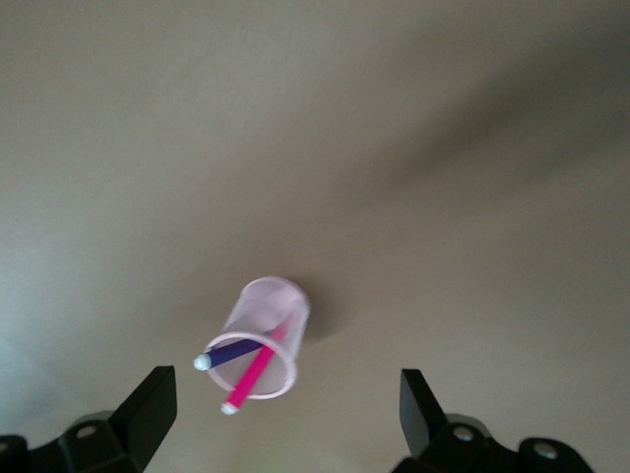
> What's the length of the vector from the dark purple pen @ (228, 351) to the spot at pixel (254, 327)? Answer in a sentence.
The distance is about 1.4 inches.
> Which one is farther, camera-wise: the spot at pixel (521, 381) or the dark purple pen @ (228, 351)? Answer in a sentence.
That would be the spot at pixel (521, 381).
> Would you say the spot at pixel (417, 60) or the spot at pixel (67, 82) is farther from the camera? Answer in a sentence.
I'd go with the spot at pixel (67, 82).
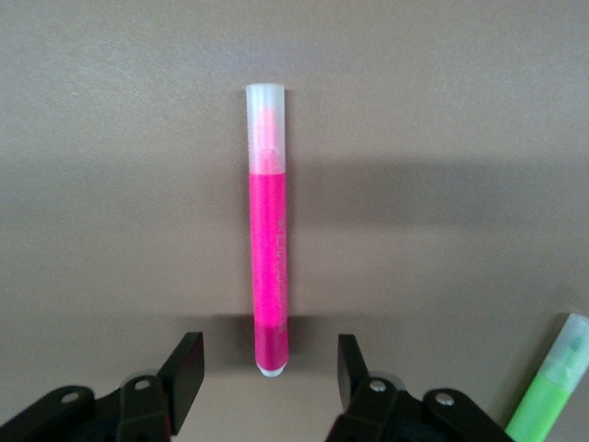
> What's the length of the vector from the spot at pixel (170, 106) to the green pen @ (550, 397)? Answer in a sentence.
The distance is about 9.0 inches.
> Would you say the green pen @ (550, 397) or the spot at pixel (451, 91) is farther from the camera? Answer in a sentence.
I'd go with the green pen @ (550, 397).
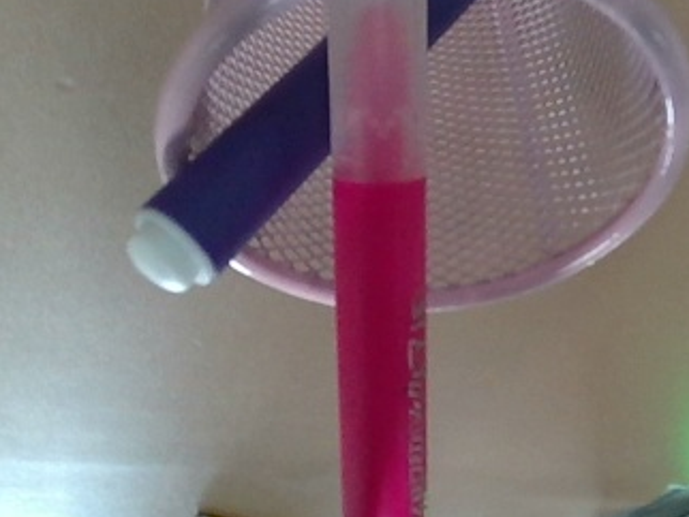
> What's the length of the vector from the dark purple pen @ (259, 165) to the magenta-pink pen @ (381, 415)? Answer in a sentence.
The distance is about 1.6 inches.
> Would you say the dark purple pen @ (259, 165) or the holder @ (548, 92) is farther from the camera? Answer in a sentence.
I'd go with the holder.
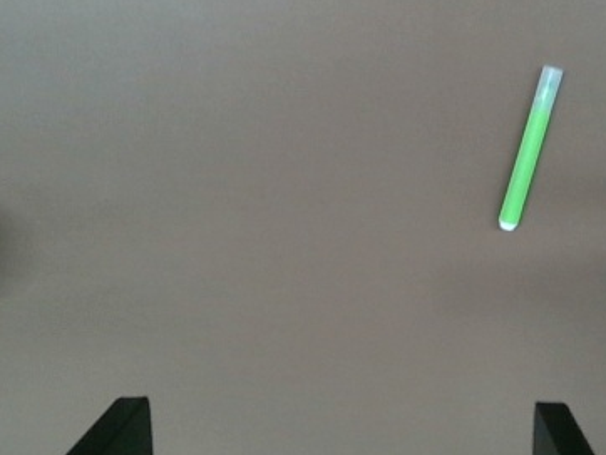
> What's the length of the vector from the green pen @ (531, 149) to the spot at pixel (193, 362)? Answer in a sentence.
The distance is about 13.5 inches.
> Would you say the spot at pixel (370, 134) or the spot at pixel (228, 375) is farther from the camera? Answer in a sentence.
I'd go with the spot at pixel (228, 375).
